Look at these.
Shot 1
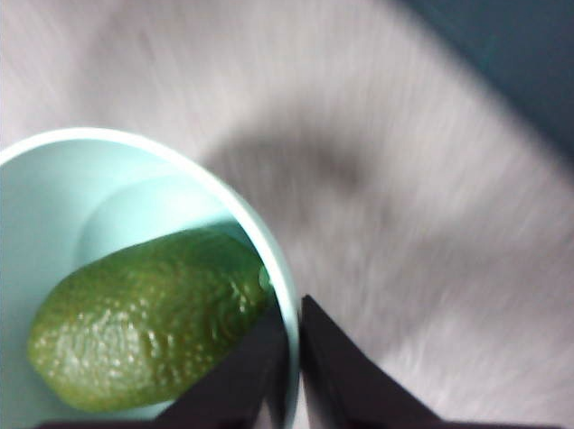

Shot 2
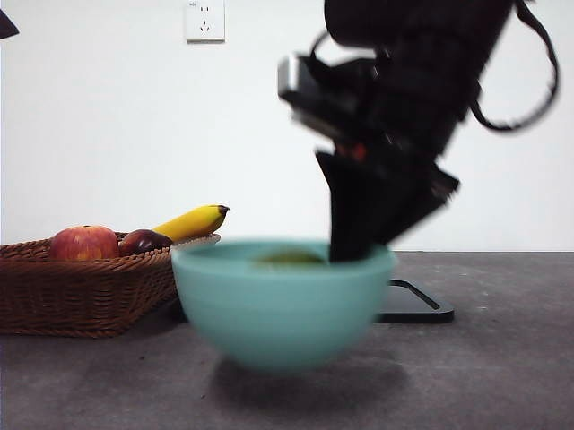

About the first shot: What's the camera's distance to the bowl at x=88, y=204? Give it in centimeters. 15.3
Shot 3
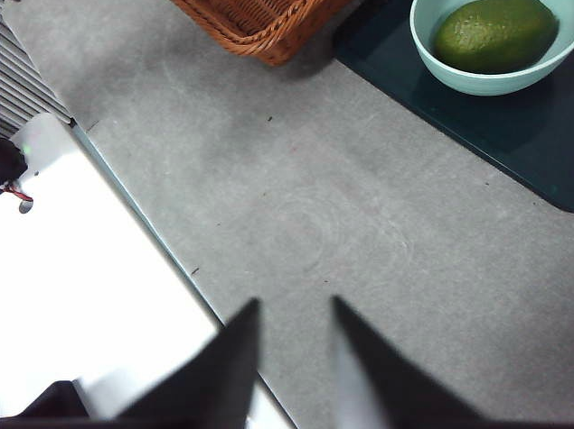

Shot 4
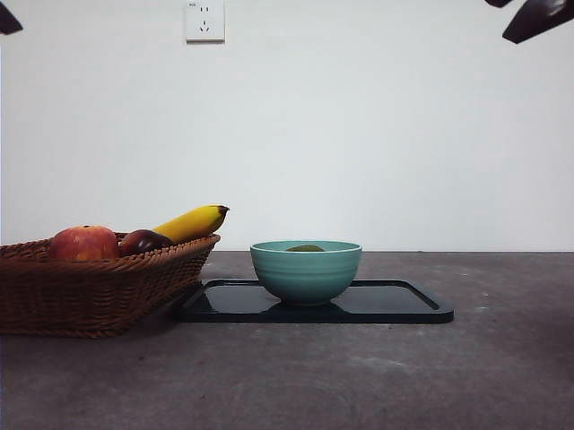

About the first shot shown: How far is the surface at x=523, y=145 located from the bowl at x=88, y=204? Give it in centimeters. 16.7
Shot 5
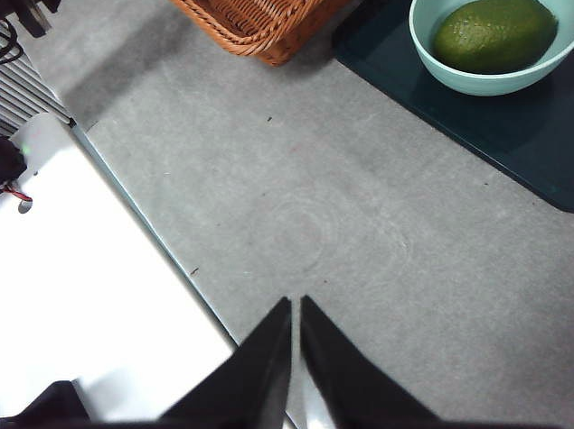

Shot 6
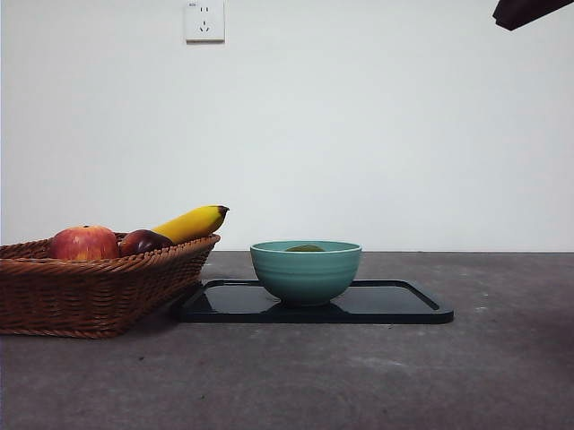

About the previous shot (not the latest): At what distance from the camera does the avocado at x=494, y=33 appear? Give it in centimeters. 28.6
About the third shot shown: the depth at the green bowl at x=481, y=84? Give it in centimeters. 27.7
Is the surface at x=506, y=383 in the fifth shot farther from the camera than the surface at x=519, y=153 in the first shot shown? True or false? true
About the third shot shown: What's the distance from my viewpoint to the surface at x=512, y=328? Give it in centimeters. 27.2
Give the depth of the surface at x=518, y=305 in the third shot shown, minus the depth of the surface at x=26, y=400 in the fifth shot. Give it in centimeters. -9.1
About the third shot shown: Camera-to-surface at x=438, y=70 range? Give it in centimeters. 29.6
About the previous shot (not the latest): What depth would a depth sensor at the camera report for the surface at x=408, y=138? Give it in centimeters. 33.8
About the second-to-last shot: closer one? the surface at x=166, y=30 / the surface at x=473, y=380 surface at x=473, y=380
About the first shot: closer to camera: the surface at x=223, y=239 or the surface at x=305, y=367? surface at x=305, y=367
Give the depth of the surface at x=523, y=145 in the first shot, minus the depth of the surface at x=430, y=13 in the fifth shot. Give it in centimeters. -16.1
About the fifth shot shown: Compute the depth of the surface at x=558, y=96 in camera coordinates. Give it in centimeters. 30.8
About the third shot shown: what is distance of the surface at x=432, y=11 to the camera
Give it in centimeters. 31.9
